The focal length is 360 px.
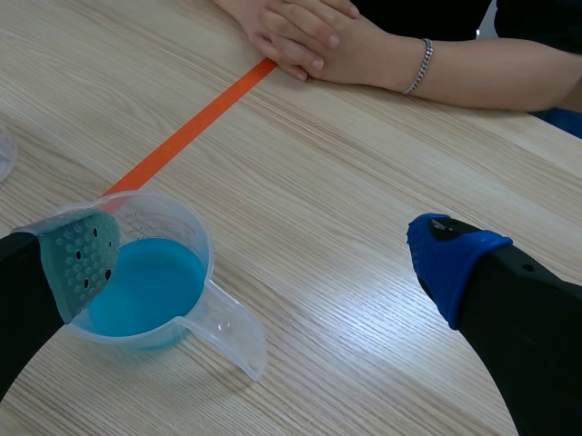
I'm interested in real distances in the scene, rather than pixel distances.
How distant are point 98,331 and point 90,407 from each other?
0.052 meters

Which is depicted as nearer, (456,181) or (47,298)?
(47,298)

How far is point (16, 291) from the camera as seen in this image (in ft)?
0.252

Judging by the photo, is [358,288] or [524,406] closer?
[524,406]

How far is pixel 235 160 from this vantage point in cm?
35.6

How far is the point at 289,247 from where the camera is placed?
317mm

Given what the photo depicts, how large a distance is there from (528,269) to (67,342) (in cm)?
28.9

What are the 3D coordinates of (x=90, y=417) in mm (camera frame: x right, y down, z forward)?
(-137, 134, 233)

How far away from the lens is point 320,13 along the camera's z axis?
1.242 ft

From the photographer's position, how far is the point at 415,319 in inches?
11.84

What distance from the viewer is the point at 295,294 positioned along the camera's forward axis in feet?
0.972

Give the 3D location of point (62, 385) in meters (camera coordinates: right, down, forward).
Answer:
(-0.160, 0.116, 0.239)

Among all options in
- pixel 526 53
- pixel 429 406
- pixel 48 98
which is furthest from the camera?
pixel 526 53

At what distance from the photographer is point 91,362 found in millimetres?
249

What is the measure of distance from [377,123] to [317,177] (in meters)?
0.112

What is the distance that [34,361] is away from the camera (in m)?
0.244

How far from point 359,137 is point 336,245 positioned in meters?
0.140

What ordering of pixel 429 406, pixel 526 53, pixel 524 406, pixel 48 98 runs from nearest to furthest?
pixel 524 406 → pixel 429 406 → pixel 48 98 → pixel 526 53

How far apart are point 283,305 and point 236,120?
20.7cm

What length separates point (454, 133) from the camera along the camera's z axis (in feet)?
1.389

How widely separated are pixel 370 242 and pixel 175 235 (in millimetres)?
174

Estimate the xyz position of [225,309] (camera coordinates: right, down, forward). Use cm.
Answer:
(-4.1, 5.4, 20.5)
